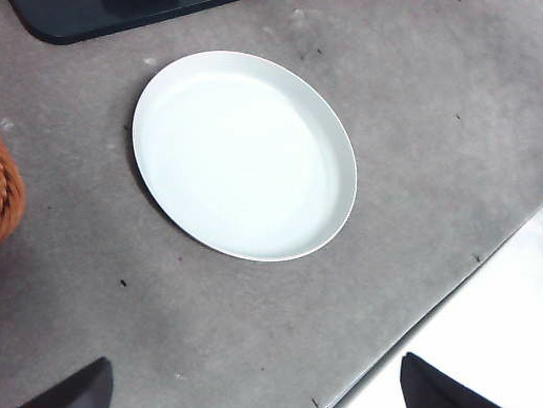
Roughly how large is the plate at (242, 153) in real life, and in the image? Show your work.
Actual size: about 18.9 cm
Opposite edges: (147, 83), (340, 228)
Size in pixels = sqrt((340 - 147)^2 + (228 - 83)^2) = 241 px
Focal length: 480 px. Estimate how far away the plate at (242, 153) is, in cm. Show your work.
Distance from the camera = focal length * actual size / size in pixels = 480 * 18.9 / 241 = 37.6 cm
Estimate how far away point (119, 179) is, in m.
0.35
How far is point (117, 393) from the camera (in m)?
0.30
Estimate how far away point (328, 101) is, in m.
0.45
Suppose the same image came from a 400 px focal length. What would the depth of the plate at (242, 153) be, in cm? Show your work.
Distance from the camera = focal length * actual size / size in pixels = 400 * 18.9 / 241 = 31.4 cm
